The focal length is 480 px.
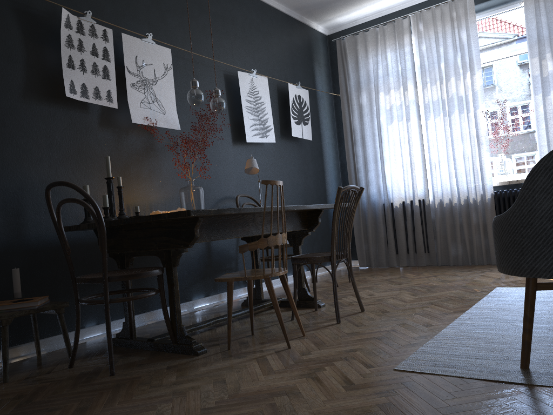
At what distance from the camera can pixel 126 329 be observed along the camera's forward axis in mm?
2756

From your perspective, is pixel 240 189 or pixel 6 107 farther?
pixel 240 189

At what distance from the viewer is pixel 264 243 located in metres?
2.39

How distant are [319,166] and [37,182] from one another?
11.2 ft

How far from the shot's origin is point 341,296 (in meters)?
3.79

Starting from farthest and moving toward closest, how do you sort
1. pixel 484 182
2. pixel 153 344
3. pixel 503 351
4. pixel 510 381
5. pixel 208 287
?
1. pixel 484 182
2. pixel 208 287
3. pixel 153 344
4. pixel 503 351
5. pixel 510 381

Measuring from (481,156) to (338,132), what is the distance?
181cm

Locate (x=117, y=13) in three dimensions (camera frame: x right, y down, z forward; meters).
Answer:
(-1.15, -1.47, 3.48)

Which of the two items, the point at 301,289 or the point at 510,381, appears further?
the point at 301,289

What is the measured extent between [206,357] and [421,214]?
11.9ft

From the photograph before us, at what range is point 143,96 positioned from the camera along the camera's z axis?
3.48 meters

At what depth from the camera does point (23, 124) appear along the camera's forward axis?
2848 mm

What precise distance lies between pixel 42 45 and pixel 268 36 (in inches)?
101

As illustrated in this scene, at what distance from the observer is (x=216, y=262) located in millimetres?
4089

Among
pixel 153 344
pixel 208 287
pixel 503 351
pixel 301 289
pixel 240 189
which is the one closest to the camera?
pixel 503 351

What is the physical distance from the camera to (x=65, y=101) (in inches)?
121

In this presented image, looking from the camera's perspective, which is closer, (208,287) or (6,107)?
(6,107)

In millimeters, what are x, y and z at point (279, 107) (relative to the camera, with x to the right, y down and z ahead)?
(31, -1137, 5073)

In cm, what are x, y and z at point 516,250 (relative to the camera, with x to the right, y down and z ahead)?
(85, 13, 170)

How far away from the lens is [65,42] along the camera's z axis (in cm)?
301

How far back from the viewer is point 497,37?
5.14 m

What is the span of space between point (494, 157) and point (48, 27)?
14.5 ft

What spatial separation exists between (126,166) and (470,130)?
3.45 metres
